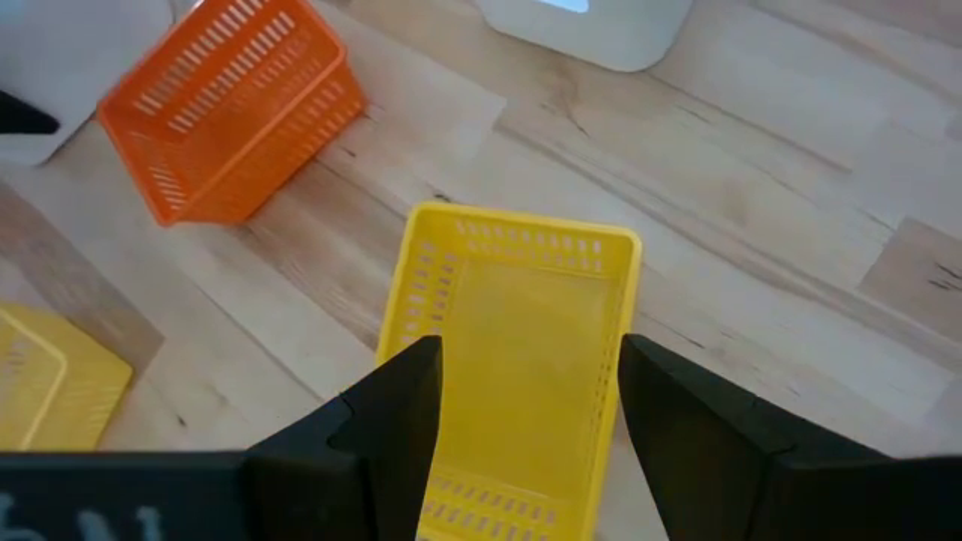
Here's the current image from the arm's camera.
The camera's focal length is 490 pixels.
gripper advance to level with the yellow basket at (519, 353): 0.149 meters
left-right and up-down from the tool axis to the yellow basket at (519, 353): 0.008 meters to the right / 0.083 meters down
